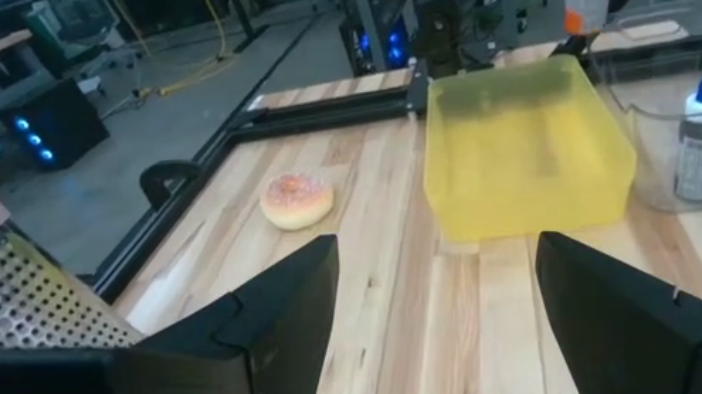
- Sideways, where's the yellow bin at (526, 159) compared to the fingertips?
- 13.5 centimeters to the right.
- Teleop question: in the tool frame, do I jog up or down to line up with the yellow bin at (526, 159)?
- Down.
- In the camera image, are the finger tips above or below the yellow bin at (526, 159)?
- Below.
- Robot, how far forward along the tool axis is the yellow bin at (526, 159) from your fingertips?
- Approximately 41.3 centimeters.
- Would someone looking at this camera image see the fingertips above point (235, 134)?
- No.
